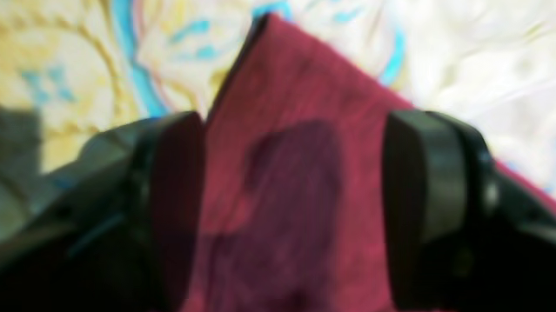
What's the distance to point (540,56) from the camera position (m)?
~0.174 m.
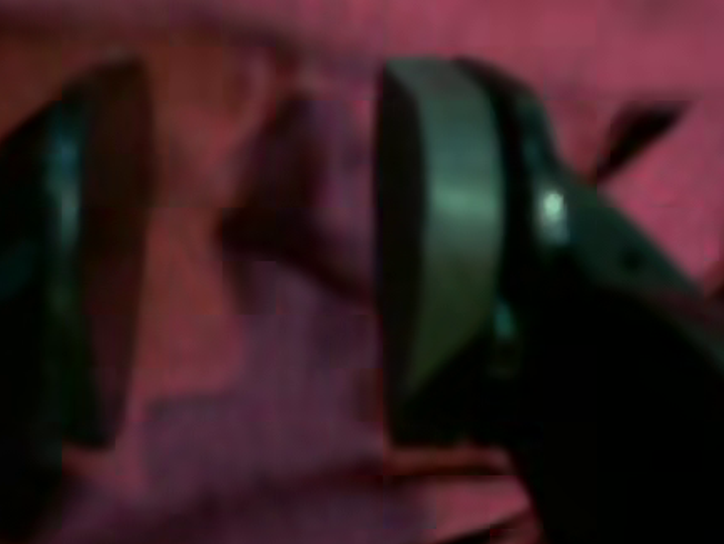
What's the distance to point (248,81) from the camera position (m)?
~0.138 m.
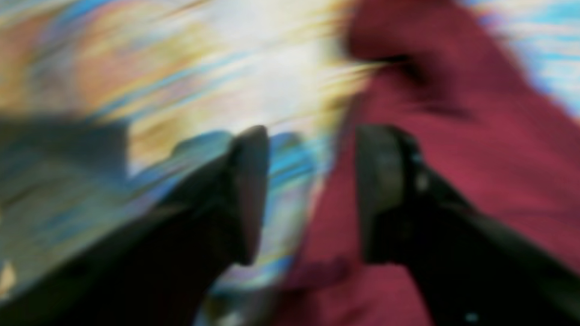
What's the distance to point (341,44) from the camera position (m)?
~0.160 m.
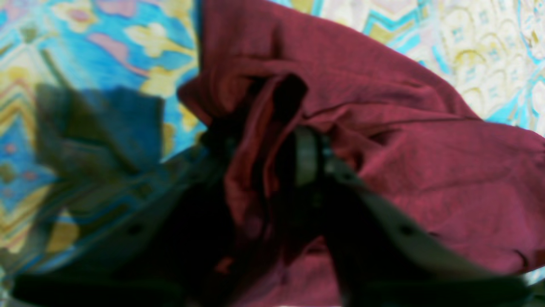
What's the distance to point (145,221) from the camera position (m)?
~0.062 m.
